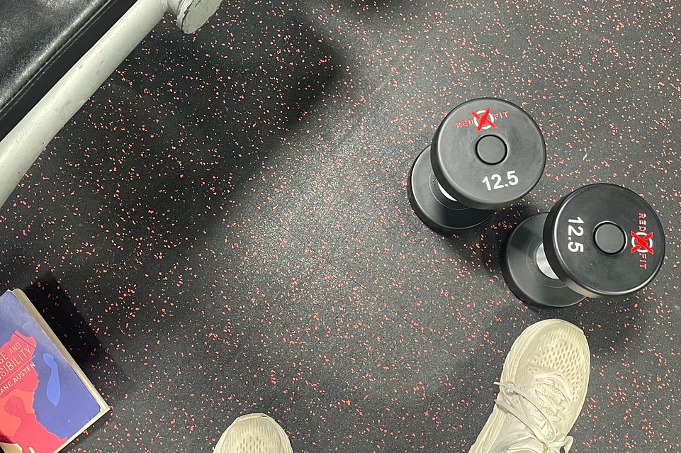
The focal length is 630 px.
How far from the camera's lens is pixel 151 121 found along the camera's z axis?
3.23 feet

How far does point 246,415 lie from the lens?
3.08 feet

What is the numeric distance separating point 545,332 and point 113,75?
0.78 meters

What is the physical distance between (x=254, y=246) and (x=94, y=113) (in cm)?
33

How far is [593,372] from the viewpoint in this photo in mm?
994

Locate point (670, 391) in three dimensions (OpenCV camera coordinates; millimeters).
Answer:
(499, 251, 991)

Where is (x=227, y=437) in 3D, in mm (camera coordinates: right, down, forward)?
(-168, 311, 918)

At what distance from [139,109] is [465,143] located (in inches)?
20.3

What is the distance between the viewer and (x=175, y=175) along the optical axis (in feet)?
3.21

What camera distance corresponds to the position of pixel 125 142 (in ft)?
3.20

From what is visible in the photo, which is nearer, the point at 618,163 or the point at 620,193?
the point at 620,193

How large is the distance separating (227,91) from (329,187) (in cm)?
23

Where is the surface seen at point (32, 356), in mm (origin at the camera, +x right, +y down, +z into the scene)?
(-448, 190, 890)

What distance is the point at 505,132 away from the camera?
82cm

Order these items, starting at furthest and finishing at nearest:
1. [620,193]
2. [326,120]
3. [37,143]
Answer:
[326,120] → [620,193] → [37,143]

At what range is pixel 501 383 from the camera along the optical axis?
3.14ft

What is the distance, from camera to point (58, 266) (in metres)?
0.95

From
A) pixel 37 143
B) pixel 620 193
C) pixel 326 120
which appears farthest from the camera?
pixel 326 120

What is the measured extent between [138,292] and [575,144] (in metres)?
0.73

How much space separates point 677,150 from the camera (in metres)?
1.05

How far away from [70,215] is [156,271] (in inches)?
6.3

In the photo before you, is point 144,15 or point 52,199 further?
point 52,199

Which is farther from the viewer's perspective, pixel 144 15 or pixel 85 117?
pixel 85 117
